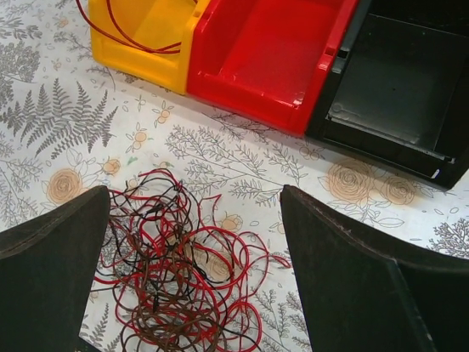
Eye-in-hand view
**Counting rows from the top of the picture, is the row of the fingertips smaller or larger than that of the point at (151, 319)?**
The row number is smaller for the fingertips.

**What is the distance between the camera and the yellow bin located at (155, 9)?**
Its depth is about 41.2 cm.

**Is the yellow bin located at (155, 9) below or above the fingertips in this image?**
The yellow bin located at (155, 9) appears above the fingertips in the image.

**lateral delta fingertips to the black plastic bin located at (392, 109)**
Approximately 18.7 cm right.

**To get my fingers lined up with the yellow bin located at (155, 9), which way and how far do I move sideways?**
It comes to 5.3 cm left.

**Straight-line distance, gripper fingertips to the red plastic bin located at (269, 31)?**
Roughly 28.2 cm.

